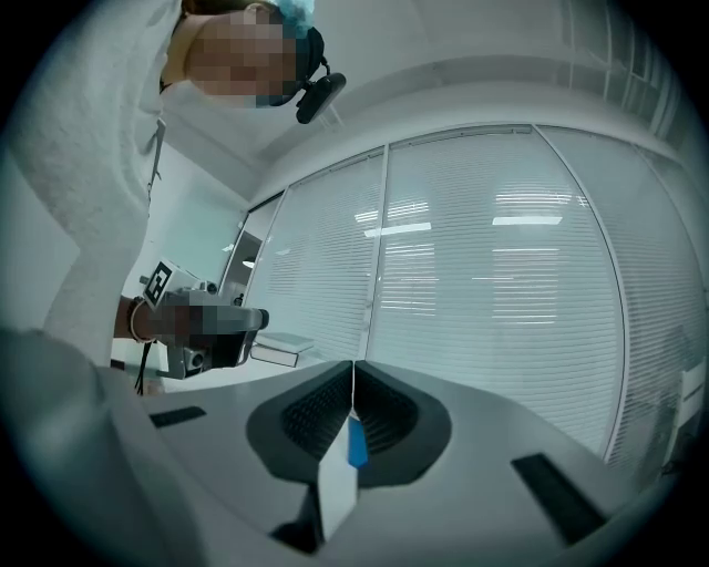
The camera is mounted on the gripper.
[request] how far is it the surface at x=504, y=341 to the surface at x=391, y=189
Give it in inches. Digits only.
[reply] 37.1
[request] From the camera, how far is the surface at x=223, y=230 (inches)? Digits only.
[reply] 67.7
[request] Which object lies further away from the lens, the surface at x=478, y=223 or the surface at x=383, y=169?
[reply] surface at x=383, y=169
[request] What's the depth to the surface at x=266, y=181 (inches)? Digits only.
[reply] 81.0
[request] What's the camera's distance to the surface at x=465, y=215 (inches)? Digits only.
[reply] 26.6
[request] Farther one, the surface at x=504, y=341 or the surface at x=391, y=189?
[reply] surface at x=391, y=189
